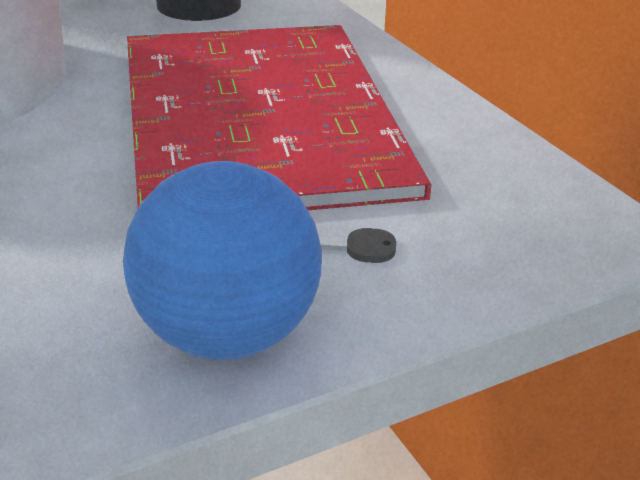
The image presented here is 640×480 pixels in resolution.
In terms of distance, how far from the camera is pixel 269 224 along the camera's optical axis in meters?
0.310

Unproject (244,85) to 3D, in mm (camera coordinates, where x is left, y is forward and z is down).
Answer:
(43, 525, -89)

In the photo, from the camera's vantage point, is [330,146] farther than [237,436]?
Yes

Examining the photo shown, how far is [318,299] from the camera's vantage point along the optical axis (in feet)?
1.247

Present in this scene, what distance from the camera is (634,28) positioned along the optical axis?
841mm

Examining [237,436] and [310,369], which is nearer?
[237,436]

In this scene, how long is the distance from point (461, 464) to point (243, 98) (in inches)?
38.17

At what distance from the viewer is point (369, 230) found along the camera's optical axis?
41.7 centimetres

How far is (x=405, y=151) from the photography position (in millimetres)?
465

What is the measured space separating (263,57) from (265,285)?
28.0 centimetres

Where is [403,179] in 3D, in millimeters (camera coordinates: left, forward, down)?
(-40, 443, -29)

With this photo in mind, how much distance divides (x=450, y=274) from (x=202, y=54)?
9.60 inches

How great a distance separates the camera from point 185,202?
311 millimetres

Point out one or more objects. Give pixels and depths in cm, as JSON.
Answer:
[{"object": "ball", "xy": [222, 260], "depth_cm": 30.3}]

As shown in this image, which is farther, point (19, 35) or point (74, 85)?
point (74, 85)

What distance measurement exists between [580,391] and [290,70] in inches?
25.91

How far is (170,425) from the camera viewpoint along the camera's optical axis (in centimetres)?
32.0

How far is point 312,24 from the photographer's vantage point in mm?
629
